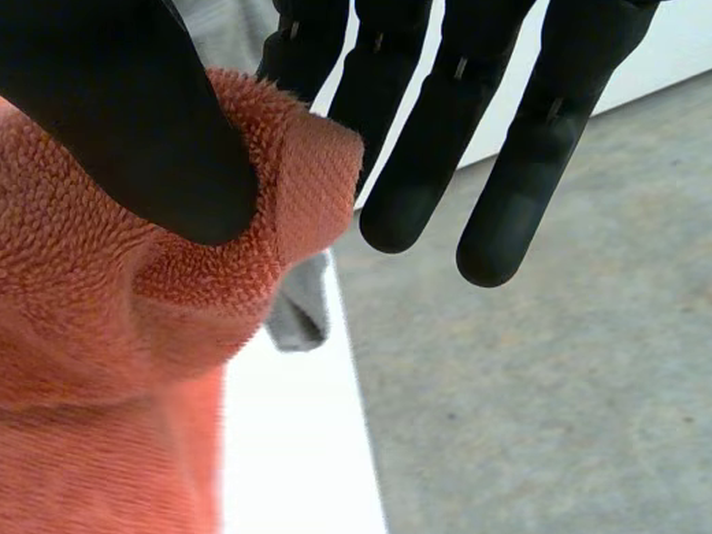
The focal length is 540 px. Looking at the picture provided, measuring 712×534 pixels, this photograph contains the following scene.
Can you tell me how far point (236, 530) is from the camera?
11.58 inches

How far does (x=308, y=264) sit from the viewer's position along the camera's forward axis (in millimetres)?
498

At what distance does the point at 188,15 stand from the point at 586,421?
51.8 centimetres

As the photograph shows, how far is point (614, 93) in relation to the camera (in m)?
0.772

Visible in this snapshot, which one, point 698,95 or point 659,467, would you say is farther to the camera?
point 698,95

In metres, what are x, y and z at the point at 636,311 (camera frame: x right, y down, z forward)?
(0.306, 0.049, 0.609)

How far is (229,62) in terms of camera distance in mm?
384

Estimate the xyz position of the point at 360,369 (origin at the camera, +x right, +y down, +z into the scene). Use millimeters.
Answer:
(5, 129, 684)

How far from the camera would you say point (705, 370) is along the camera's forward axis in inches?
21.71

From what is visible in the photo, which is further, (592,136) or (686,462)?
(592,136)

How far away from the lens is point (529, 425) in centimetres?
57.9

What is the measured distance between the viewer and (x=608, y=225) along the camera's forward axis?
68.3 centimetres

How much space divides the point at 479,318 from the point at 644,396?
0.191 m

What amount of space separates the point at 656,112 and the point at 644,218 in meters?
0.183

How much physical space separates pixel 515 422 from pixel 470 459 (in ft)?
0.204

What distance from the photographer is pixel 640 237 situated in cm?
65.8

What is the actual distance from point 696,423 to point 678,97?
0.457 metres

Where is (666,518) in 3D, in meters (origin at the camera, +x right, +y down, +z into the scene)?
(0.275, 0.223, 0.493)

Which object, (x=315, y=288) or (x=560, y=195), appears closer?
(x=315, y=288)

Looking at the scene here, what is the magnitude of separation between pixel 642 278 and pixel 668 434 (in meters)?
0.178

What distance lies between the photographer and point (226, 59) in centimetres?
38.0
